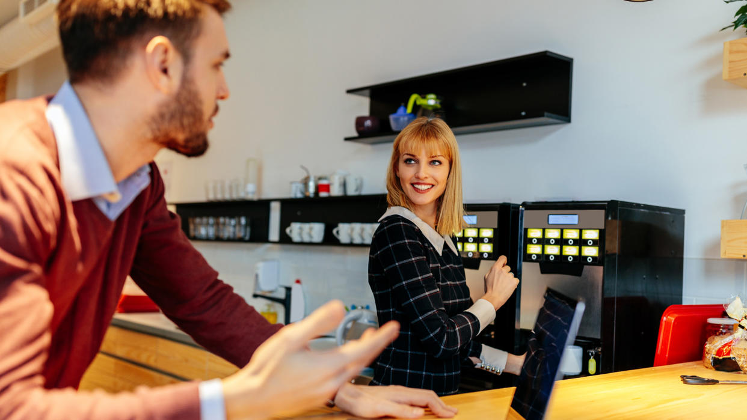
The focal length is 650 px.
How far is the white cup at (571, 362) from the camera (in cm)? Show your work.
Opposite edges: (571, 345), (571, 375)
True span ~ 10.3 cm
Span in the image = 375 - 345 = 30 px
Depth = focal length * true span / span in the image = 650 * 10.3 / 30 = 223.2 cm
